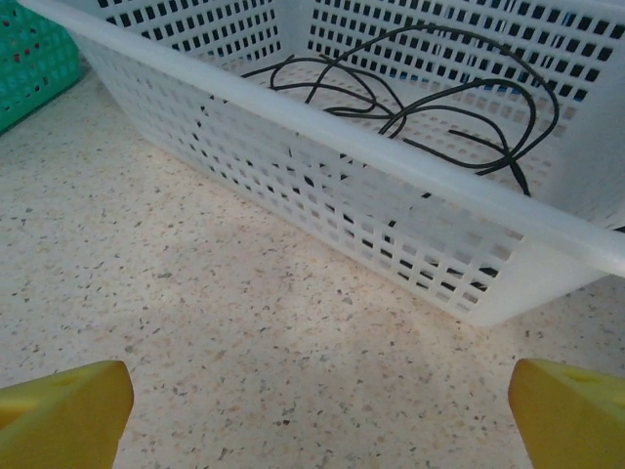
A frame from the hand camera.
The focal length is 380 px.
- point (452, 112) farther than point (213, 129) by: 132 millimetres
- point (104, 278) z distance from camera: 207 millimetres
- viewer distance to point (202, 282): 208 millimetres
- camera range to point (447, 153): 290 millimetres
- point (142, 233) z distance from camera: 230 millimetres
